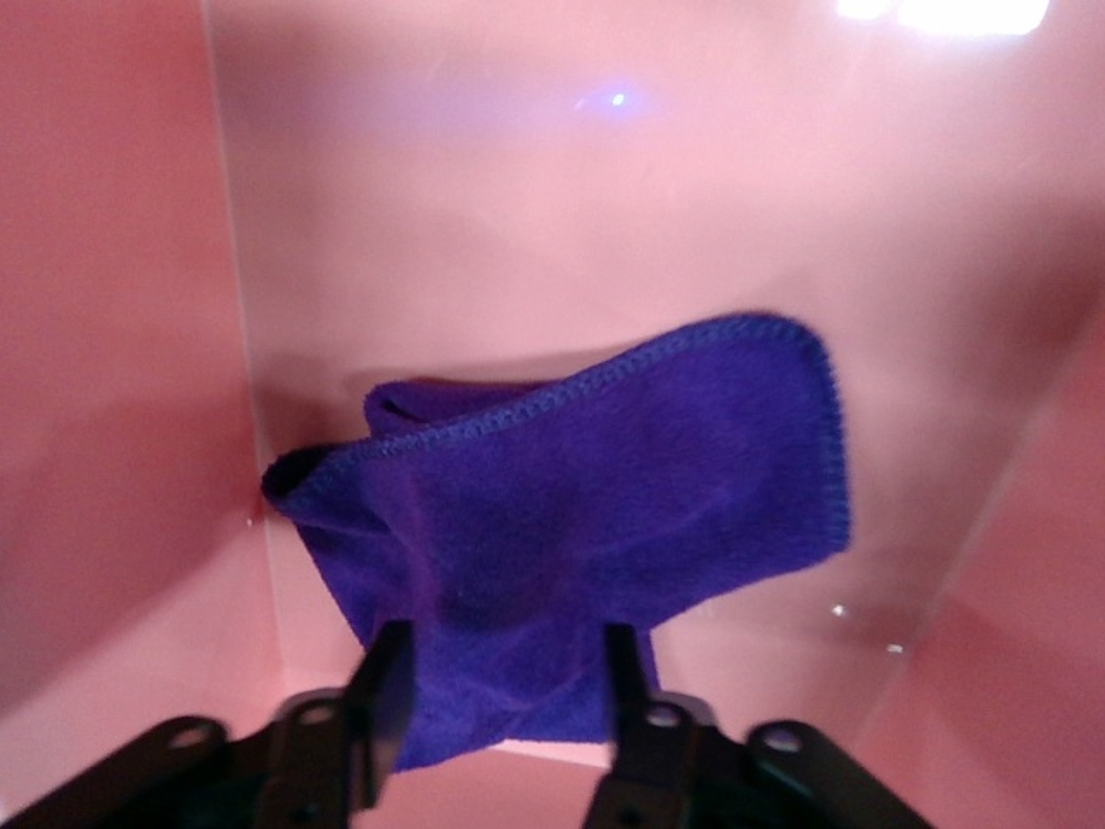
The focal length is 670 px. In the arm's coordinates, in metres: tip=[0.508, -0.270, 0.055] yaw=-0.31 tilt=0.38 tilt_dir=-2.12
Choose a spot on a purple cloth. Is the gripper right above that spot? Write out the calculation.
Purple cloth: at (511, 518)
Where the gripper would land: (519, 624)
Error right in the image ≈ -0.003 m
Error up in the image ≈ 0.025 m
Image right, in the arm's axes = (cos(yaw), sin(yaw)) = (cos(-0.31), sin(-0.31)) = (0.952, -0.305)
Image up, in the arm's axes = (-sin(yaw), cos(yaw)) = (0.305, 0.952)
Move = error right × image right + error up × image up = -0.003 × (0.952, -0.305) + 0.025 × (0.305, 0.952) = (0.005, 0.025) m
Target = tip + move = (0.508, -0.270) + (0.005, 0.025) = (0.513, -0.245) m
Distance to move = √(0.005² + 0.025²) = 0.025 m
Lined up (within 0.02 m)? 0.025 ≥ 0.02, so no
